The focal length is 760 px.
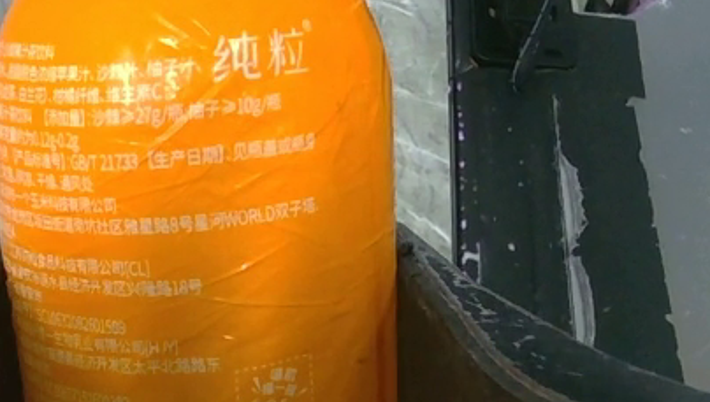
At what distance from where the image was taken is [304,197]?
9.8 cm

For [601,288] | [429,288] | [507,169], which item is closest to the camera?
[429,288]

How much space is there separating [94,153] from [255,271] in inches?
1.00

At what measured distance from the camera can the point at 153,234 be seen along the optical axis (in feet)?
0.31

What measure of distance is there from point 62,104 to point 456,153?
0.41 meters

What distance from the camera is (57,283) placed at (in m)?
0.10

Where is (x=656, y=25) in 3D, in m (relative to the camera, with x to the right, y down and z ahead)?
(0.208, -0.123, 0.550)

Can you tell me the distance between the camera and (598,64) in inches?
20.83

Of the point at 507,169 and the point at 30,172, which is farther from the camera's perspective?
the point at 507,169

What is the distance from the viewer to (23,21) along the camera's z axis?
3.79 inches

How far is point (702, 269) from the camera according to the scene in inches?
18.54

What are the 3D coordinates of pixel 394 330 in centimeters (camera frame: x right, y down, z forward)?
(0.6, 2.0, 12.0)

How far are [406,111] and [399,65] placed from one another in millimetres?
37

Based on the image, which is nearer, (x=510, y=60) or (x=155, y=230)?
(x=155, y=230)

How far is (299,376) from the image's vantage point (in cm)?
10.4

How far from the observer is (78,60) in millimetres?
91

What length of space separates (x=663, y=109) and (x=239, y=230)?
0.48m

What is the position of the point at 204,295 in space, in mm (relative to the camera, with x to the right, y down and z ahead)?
(-19, 12, 96)

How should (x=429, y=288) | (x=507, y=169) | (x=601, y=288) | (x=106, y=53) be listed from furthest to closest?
1. (x=507, y=169)
2. (x=601, y=288)
3. (x=429, y=288)
4. (x=106, y=53)

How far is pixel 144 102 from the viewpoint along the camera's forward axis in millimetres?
89

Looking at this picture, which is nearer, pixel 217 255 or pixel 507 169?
pixel 217 255

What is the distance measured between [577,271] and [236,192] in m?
0.40

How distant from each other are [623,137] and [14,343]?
0.45 m
